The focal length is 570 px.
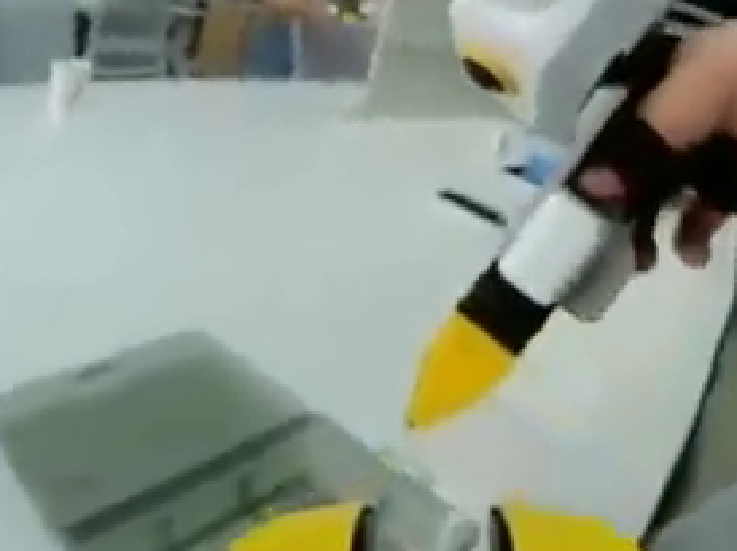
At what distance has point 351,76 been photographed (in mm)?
1614

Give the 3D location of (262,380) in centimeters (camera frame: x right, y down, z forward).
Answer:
(-6.7, 6.5, 35.2)

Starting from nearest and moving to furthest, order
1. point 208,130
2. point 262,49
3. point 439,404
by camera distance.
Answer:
point 439,404
point 208,130
point 262,49

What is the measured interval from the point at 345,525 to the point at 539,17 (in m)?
0.16

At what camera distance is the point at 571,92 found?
6.96 inches

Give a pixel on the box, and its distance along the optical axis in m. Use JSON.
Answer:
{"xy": [213, 455], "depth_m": 0.292}

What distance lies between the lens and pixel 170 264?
1.655 ft

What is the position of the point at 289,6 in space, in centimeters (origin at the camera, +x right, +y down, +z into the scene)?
(-23.6, -74.9, 147.3)

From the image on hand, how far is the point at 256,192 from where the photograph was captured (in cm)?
70.5

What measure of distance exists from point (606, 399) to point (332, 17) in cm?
138.5

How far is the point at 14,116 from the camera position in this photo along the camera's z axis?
764 mm

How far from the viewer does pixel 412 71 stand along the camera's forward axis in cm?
124.4

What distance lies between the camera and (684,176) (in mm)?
178

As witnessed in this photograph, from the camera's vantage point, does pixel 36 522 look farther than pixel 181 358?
No

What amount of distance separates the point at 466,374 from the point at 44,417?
24.6cm

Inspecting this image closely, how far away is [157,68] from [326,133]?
7.141 feet

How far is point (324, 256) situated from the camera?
1.928ft

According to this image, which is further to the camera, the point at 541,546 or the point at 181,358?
the point at 181,358
